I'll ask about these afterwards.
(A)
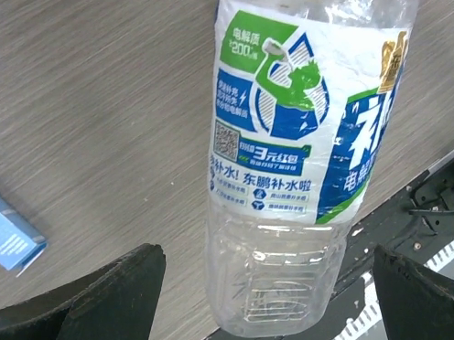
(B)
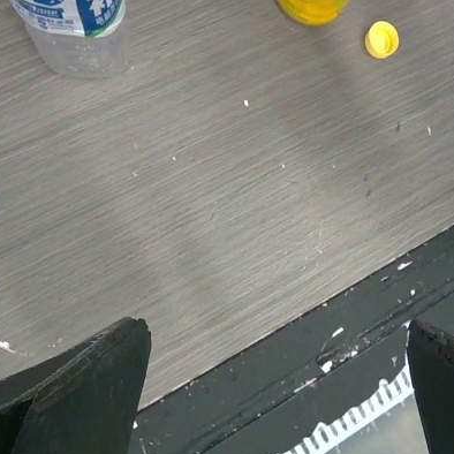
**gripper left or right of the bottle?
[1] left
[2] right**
[2] right

